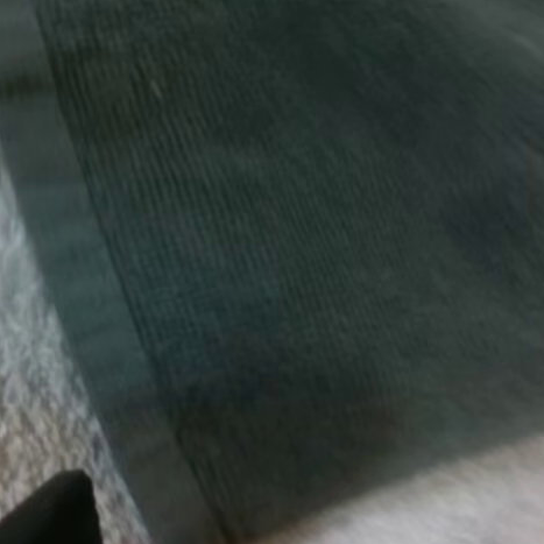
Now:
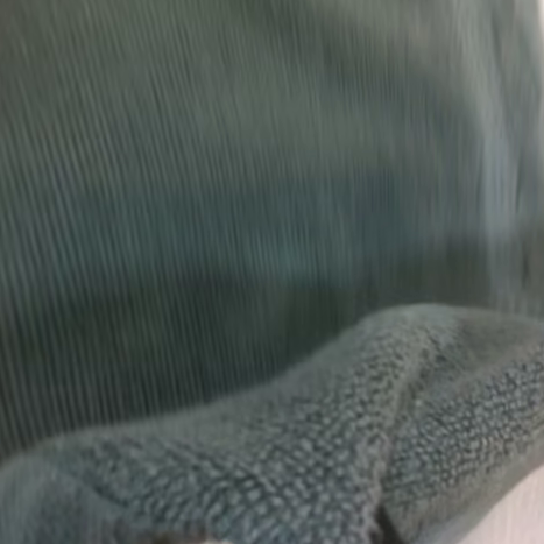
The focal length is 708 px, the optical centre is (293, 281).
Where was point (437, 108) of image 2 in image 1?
out of view
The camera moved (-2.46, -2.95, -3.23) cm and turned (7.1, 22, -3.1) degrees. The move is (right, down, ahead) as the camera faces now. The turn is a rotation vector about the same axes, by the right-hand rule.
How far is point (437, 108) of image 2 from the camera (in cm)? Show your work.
In image 1: out of view, so can't triangulate
Estimated depth: about 27.5 cm
